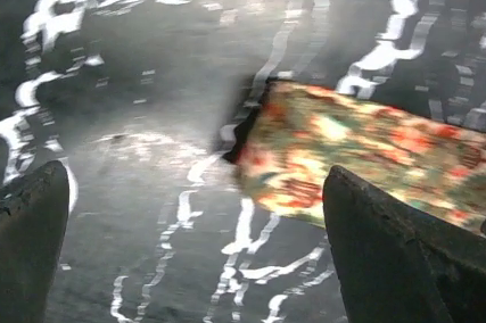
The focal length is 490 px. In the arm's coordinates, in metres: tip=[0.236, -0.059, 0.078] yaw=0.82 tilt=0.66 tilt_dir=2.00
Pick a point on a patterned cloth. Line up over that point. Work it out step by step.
Patterned cloth: at (460, 173)
Spot straight below the gripper: (153, 118)
Error right in the image ≈ 0.155 m
Error up in the image ≈ -0.037 m
Image right, in the arm's axes = (cos(yaw), sin(yaw)) = (cos(0.82), sin(0.82)) = (0.682, 0.731)
Image up, in the arm's axes = (-sin(yaw), cos(yaw)) = (-0.731, 0.682)
Move = error right * image right + error up * image up = 0.155 * (0.682, 0.731) + (-0.037) * (-0.731, 0.682) = (0.133, 0.088) m
Goal = tip + move = (0.236, -0.059) + (0.133, 0.088) = (0.369, 0.029) m
Distance to move = sqrt(0.133^2 + 0.088^2) = 0.159 m
Lined up already (within 0.02 m)? 0.159 >= 0.02, so no
